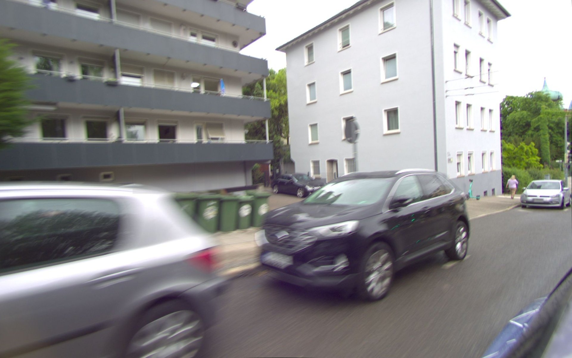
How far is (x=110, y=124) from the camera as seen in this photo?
50.4 feet

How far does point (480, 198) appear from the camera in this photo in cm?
1822

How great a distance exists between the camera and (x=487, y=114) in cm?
2116

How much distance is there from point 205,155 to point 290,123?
38.2 ft

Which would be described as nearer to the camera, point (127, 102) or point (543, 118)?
point (127, 102)

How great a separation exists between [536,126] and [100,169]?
7041 cm

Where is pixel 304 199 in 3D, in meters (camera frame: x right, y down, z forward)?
(0.41, 0.41, 5.34)

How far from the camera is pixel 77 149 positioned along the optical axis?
523 inches

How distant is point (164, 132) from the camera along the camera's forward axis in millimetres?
20464

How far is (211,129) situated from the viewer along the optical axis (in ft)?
62.2

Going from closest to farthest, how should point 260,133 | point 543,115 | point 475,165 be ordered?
point 475,165 < point 260,133 < point 543,115

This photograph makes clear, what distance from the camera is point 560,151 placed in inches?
2243

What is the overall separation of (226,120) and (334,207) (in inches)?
654

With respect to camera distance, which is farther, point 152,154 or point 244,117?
point 244,117

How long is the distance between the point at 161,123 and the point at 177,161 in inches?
105

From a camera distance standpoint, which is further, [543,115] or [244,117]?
[543,115]

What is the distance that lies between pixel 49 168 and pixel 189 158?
6.17 meters

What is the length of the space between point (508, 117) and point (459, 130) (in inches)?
2673

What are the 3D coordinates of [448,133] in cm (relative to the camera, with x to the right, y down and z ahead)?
(949, -230, 1683)

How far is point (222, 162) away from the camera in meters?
19.4

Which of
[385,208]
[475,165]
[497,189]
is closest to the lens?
[385,208]

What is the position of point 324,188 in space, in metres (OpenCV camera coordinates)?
(0.79, 0.23, 5.55)

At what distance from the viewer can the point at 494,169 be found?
22.0m
